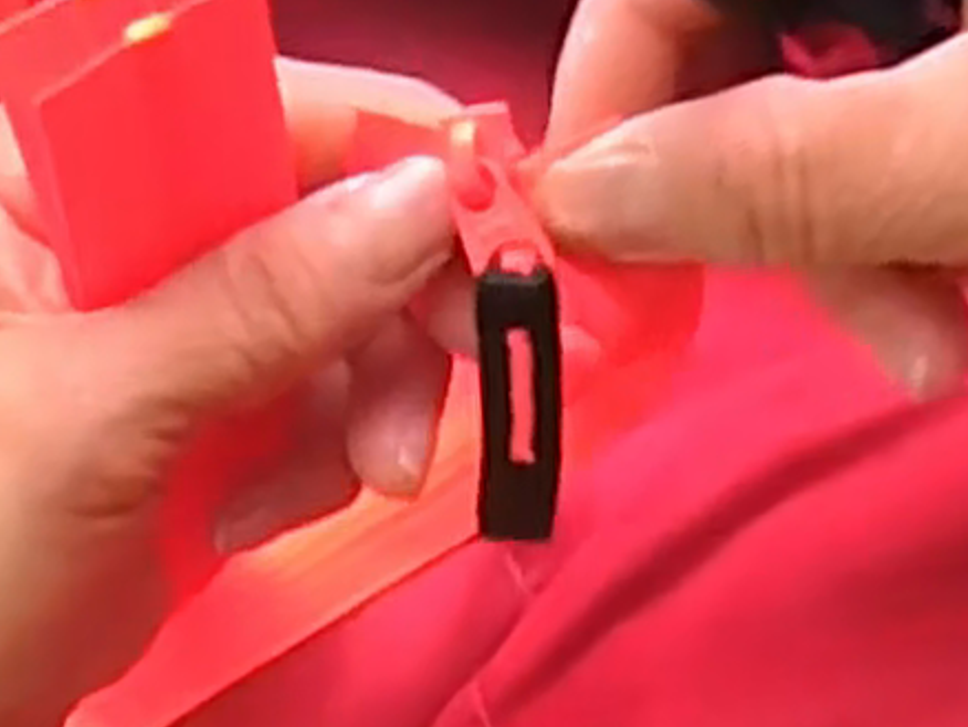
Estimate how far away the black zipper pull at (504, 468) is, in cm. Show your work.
Endpoints: (516, 269), (518, 542)
True span ~ 3.8 cm
Span in pixels = sqrt((518 - 516)**2 + (542 - 269)**2) = 273 px
Focal length ~ 1600 px
Depth = focal length * true span / span in pixels = 1600 * 3.8 / 273 = 22.3 cm
